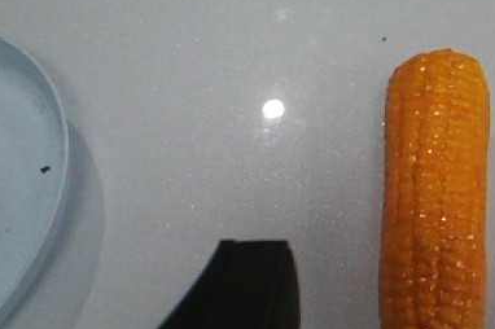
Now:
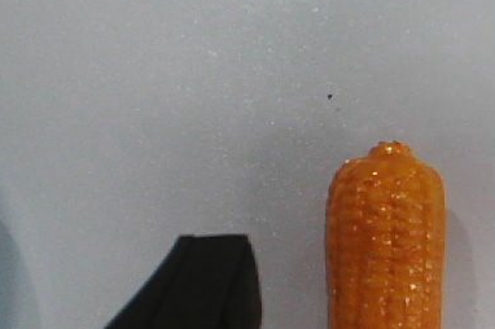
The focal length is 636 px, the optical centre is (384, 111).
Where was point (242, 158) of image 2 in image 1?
[304, 81]
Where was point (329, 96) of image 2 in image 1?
[382, 38]
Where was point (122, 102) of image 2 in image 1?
[202, 37]
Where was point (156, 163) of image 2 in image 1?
[227, 83]
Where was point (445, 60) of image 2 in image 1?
[482, 14]
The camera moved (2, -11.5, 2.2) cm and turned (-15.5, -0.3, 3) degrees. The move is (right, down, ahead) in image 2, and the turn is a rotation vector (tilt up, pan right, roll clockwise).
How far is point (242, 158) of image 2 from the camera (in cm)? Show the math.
In image 1: (304, 81)
Lens distortion: small
With the camera's turn undone = (304, 81) rotated by (15.5, 0.3, -3) degrees = (297, -93)
Disparity in y = -93 - 158 = -251 px
Pixels from centre = -93 - 111 = -204 px
Depth = (focal length * move down - pixels from centre * move ahead) / disparity = (636 * (-11.5) - (-204) * 2.2) / (-251) = (-7314 - (-448.8)) / (-251) = -6865.2 / (-251) = 27.4 cm
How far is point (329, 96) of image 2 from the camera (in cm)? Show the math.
In image 1: (382, 38)
Lens distortion: small
With the camera's turn undone = (382, 38) rotated by (15.5, 0.3, -3) degrees = (376, -146)
Disparity in y = -146 - 96 = -242 px
Pixels from centre = -146 - 111 = -257 px
Depth = (focal length * move down - pixels from centre * move ahead) / disparity = (636 * (-11.5) - (-257) * 2.2) / (-242) = (-7314 - (-565.4)) / (-242) = -6748.6 / (-242) = 27.9 cm
